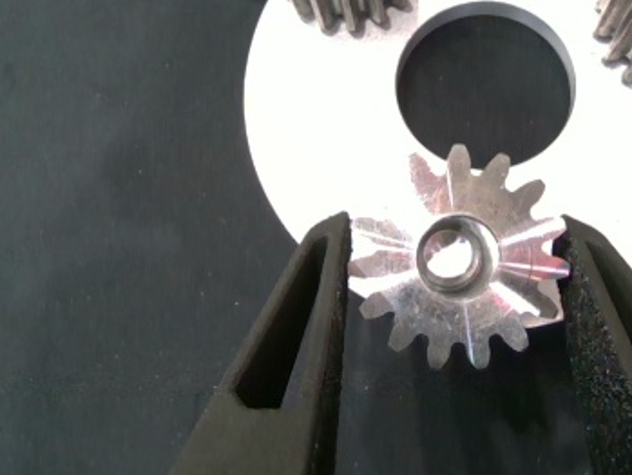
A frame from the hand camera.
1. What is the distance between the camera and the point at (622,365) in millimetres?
I'd say 79 millimeters.
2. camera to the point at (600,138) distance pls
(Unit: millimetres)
158 millimeters or so.
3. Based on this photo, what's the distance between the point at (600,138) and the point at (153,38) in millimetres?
Looks like 139 millimeters.
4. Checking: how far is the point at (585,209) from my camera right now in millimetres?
154 millimeters.
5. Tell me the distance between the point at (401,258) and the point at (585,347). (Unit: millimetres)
Best guess: 37 millimeters.
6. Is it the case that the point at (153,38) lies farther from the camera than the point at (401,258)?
Yes.
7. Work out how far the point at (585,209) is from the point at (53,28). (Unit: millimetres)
I get 173 millimeters.
